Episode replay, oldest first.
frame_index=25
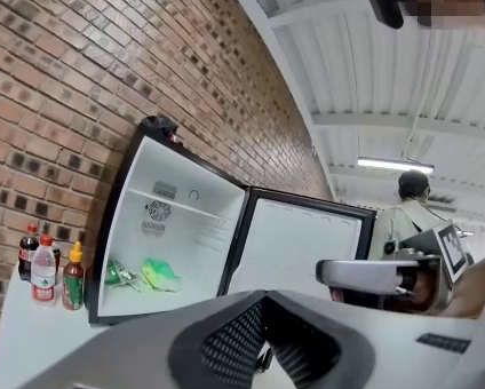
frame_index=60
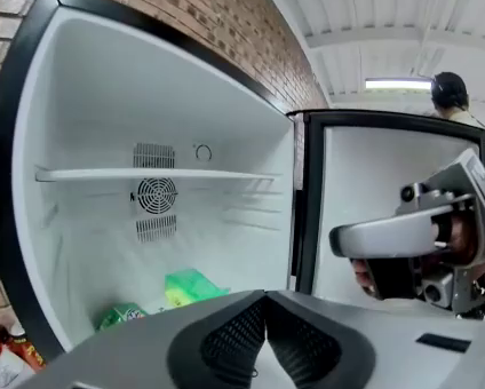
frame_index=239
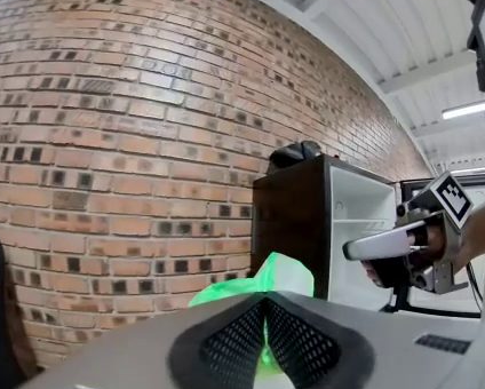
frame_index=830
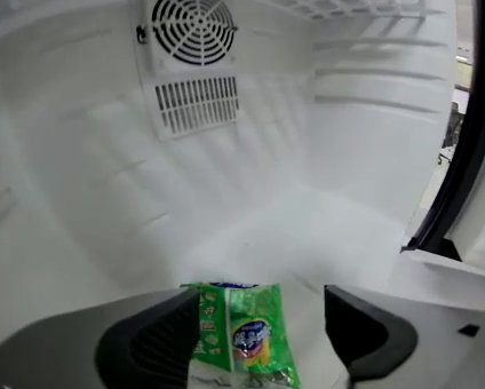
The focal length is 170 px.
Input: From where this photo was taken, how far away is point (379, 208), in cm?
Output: 23.4 cm or so.
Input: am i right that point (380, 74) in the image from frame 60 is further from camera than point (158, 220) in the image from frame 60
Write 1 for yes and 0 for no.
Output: 1
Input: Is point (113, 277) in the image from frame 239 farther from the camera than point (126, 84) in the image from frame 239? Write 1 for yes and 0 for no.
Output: 0
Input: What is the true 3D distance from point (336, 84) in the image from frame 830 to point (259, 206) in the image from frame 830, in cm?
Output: The distance is about 21.3 cm.
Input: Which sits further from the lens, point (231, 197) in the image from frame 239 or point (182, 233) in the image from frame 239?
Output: Point (231, 197) in the image from frame 239 is further.
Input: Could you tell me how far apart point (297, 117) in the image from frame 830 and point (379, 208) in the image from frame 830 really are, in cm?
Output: I get 20.0 cm.
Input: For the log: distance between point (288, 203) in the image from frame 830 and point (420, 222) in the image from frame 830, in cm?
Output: About 22.8 cm, straight-line.
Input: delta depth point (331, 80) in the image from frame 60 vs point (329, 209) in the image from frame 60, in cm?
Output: About 211.3 cm.
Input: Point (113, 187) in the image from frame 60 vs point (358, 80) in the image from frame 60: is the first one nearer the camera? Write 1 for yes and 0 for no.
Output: 1
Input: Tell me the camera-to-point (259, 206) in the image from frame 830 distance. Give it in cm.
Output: Estimated at 25.5 cm.
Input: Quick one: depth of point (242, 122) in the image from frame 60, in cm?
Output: It's about 32.8 cm away.
